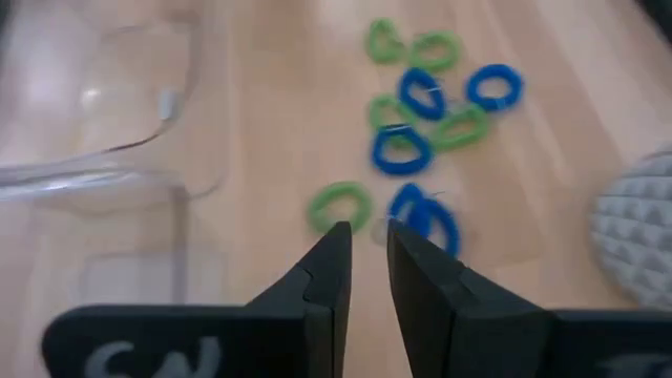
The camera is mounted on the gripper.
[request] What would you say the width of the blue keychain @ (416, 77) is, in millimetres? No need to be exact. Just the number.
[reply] 54
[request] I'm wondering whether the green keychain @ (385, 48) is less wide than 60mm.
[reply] Yep
